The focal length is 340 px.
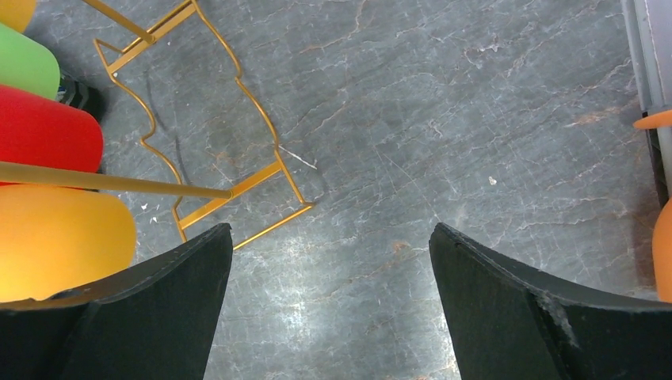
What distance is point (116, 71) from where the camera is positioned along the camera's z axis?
1.641 feet

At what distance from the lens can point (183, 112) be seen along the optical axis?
18.51 inches

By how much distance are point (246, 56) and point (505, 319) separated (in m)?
0.451

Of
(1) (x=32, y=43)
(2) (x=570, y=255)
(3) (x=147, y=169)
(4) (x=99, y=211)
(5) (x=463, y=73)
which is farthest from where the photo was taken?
(3) (x=147, y=169)

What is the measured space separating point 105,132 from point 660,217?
67.7 cm

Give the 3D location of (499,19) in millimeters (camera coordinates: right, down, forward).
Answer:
(185, -193, 380)

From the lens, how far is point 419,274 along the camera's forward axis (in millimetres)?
386

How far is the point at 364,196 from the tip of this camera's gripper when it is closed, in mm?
259

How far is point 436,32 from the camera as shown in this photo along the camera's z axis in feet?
1.298

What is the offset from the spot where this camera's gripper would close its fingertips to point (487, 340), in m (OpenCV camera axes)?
(0.044, 0.025, -0.055)

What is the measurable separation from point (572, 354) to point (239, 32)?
0.493m

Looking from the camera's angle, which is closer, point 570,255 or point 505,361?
point 505,361

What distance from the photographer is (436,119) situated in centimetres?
39.0

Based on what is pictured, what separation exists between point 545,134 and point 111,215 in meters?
0.413

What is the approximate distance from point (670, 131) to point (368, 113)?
29.8 cm

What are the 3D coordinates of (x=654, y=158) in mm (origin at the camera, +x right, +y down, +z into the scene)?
(320, -32, 339)

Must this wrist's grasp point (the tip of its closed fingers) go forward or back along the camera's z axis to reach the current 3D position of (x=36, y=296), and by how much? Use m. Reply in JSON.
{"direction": "forward", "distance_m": 0.059}

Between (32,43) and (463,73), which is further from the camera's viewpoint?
(463,73)

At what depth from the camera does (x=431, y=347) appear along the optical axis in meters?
0.379

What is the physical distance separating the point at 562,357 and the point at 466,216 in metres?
0.330

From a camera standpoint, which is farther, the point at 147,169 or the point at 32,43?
the point at 147,169

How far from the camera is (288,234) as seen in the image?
42.5cm

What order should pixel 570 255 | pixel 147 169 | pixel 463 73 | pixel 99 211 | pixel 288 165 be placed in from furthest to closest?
pixel 147 169 → pixel 288 165 → pixel 463 73 → pixel 570 255 → pixel 99 211

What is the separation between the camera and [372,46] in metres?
0.413

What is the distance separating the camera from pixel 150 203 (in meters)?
0.475

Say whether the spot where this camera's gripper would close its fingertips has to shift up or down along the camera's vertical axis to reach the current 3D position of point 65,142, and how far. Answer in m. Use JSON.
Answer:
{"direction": "up", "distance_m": 0.053}

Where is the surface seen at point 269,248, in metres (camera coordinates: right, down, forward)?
(-0.082, 0.072, 0.430)
